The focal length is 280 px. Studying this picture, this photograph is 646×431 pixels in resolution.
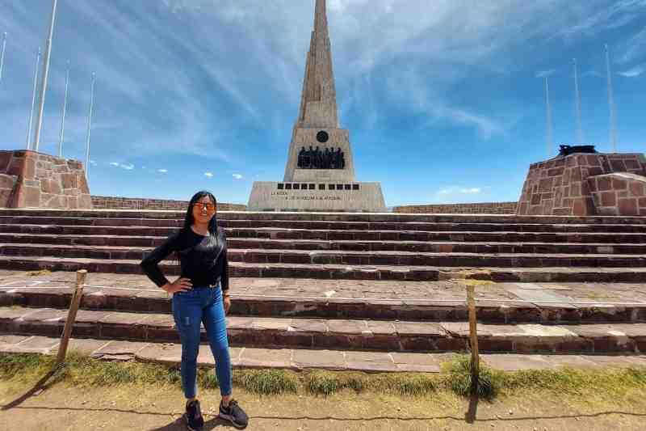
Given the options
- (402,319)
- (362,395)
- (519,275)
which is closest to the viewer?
(362,395)

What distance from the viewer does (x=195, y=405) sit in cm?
206

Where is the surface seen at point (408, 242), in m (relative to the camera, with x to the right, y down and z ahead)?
(1.91, 0.60, 6.29)

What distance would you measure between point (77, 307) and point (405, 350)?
3.47 meters

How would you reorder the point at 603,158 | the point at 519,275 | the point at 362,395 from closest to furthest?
the point at 362,395, the point at 519,275, the point at 603,158

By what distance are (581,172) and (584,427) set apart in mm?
10334

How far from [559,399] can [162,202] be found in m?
18.9

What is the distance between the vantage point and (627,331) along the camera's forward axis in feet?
10.9

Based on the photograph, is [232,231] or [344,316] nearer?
[344,316]

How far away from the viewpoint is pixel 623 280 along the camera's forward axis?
5027 mm

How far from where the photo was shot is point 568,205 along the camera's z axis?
9523mm

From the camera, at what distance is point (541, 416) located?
2.23 meters

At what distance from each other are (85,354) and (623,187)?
12889 mm

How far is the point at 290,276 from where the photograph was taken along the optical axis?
5.16 meters

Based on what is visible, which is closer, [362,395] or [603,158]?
[362,395]

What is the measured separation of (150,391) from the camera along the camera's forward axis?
2.49m

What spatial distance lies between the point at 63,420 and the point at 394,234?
19.6 ft

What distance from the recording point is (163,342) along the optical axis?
329cm

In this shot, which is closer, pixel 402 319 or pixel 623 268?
pixel 402 319

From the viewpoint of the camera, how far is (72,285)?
14.3ft

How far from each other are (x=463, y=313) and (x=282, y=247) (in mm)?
3822

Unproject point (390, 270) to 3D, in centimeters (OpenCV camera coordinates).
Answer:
(122, 99, 507)

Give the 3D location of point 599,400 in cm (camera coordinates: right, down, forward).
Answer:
(235, 157, 239)
